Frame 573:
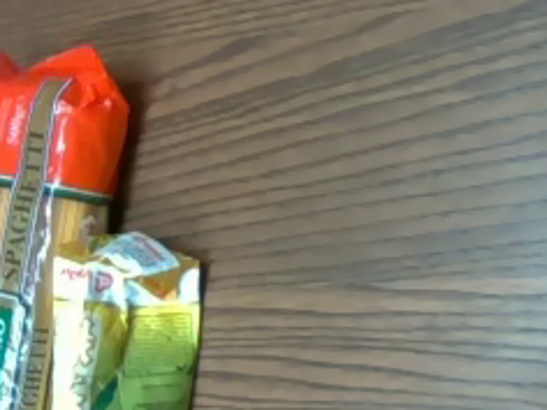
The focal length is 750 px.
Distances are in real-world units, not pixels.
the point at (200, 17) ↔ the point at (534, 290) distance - 210 millimeters
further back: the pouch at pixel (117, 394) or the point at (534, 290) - the pouch at pixel (117, 394)
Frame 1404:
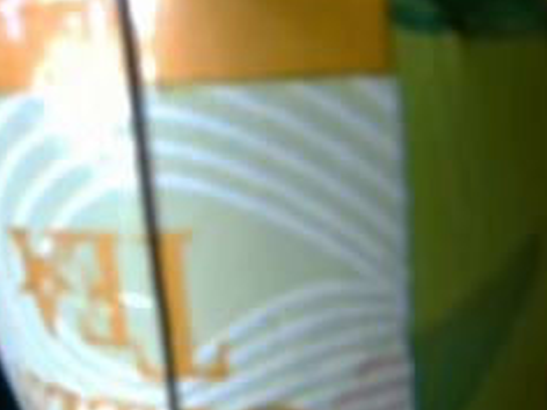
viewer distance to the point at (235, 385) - 56 millimeters
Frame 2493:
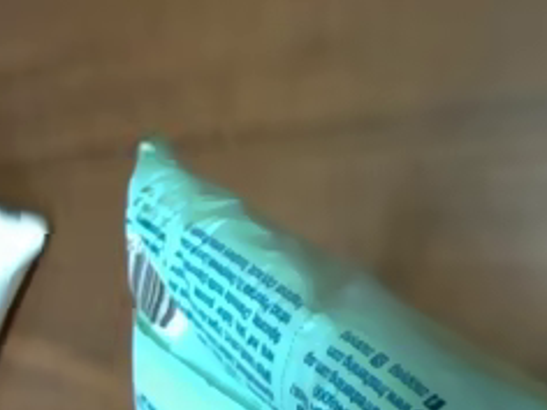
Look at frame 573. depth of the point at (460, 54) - 319 millimeters
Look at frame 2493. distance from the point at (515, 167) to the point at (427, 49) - 51 millimeters
